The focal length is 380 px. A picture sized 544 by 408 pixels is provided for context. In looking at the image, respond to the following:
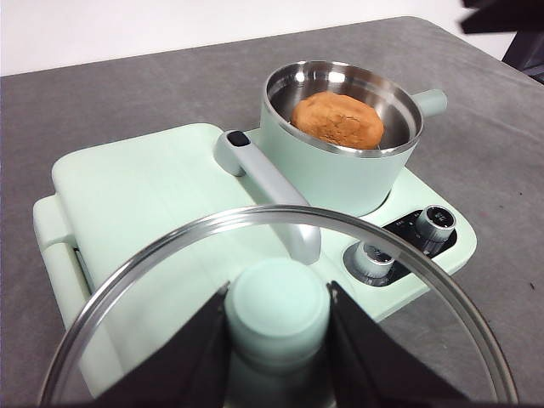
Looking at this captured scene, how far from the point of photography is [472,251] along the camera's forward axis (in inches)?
15.02

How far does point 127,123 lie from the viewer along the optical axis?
526 millimetres

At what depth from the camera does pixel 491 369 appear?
5.27 inches

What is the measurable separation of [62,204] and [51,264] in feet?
0.17

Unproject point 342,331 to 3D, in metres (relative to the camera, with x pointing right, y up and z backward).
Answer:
(0.015, -0.030, -0.092)

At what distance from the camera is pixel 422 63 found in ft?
2.60

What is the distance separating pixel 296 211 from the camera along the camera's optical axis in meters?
0.19

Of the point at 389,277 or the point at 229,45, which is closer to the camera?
the point at 389,277

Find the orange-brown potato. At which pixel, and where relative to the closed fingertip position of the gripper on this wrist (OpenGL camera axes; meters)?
[337, 120], offset (0.054, 0.109, -0.241)

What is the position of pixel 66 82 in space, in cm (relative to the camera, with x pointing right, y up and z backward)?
(-31.3, 18.2, -57.5)

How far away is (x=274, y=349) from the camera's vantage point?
9.8cm

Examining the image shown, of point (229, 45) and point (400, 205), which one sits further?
point (229, 45)

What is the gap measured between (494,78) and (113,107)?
2.374ft

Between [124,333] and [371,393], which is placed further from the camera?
[124,333]

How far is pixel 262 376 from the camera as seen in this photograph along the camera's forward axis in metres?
0.10

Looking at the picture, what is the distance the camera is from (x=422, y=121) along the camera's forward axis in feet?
1.19

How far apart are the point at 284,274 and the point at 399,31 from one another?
0.92m

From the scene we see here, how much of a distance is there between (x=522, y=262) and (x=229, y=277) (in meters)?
0.36
